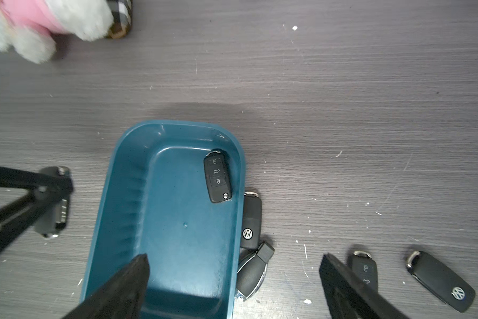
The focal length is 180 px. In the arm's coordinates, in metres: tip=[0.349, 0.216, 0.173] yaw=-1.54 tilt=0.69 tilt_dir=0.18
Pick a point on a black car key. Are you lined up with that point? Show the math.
Black car key: pixel (214, 162)
Spot straight below the gripper: (254, 226)
Offset right in the picture: about -0.056 m
Offset up in the picture: about 0.080 m
Picture right, in the arm's axes = (cos(yaw), sin(yaw)) = (cos(-1.54), sin(-1.54)) = (0.031, -1.000)
Picture up, in the arm's axes = (-sin(yaw), cos(yaw)) = (1.000, 0.031)
Move = offset right * picture right + offset up * picture up = -0.056 * (0.031, -1.000) + 0.080 * (1.000, 0.031) = (0.078, 0.058) m
Goal = tip + move = (0.349, 0.216) + (0.078, 0.058) = (0.427, 0.274) m
Length of the move = sqrt(0.078^2 + 0.058^2) = 0.097 m
Lined up (within 0.02 m)? 0.097 >= 0.02, so no
